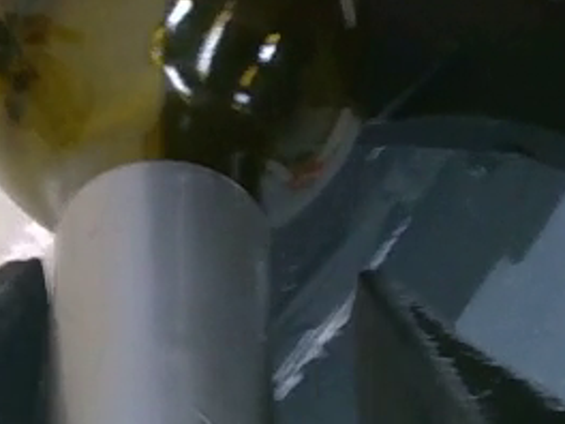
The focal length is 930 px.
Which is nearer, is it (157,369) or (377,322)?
(157,369)

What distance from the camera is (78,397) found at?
0.333ft

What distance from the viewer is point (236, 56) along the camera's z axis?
5.30 inches

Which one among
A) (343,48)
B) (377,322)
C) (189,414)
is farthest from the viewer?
(343,48)

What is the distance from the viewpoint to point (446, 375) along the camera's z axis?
0.322 ft

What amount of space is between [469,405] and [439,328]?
0.077ft

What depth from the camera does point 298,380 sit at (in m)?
0.36

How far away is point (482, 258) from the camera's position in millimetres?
404

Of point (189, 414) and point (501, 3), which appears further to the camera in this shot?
point (501, 3)

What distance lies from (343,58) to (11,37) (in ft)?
0.17

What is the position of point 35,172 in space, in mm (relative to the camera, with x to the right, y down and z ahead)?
(-38, -6, 139)

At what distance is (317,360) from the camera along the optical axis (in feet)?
1.20

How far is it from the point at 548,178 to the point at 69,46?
1.063 ft

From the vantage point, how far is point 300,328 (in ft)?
1.18

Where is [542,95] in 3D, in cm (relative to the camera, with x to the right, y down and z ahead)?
(4.3, -2.0, 15.5)

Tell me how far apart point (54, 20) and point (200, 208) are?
39 mm

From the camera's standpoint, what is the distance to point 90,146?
0.435 feet

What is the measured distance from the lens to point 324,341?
366 millimetres

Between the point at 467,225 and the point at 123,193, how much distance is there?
0.30 meters

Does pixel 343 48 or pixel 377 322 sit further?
pixel 343 48

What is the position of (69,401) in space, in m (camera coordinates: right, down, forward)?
(-0.023, 0.020, 0.102)

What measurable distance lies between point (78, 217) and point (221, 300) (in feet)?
0.08

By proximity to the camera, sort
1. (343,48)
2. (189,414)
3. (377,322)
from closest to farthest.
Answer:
(189,414) < (377,322) < (343,48)
